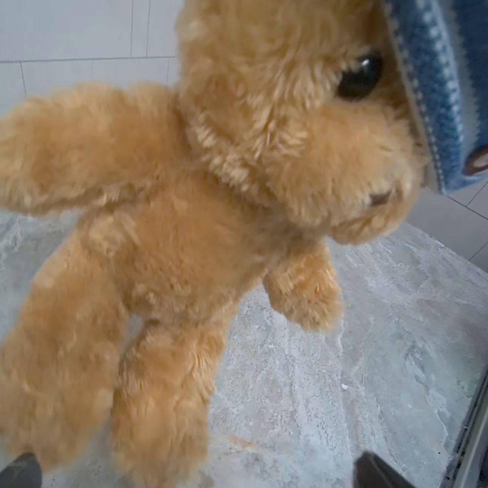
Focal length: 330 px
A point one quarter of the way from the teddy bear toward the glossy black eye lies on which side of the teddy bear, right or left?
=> right
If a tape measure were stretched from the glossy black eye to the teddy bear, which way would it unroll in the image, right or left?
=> left
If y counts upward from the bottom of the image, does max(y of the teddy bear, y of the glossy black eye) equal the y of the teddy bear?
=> no
